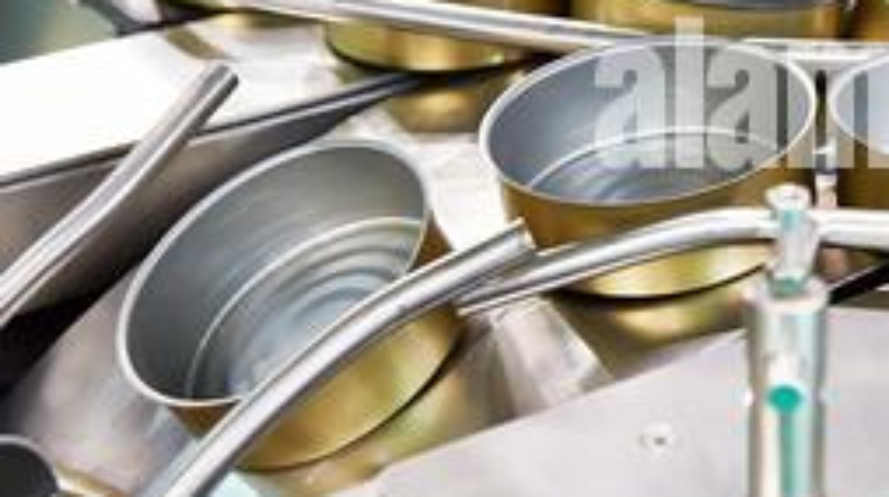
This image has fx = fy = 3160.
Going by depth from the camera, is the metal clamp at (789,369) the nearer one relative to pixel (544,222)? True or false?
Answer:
True
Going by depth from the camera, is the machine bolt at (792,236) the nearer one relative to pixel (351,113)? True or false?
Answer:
True
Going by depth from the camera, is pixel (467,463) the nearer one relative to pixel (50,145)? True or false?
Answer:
True
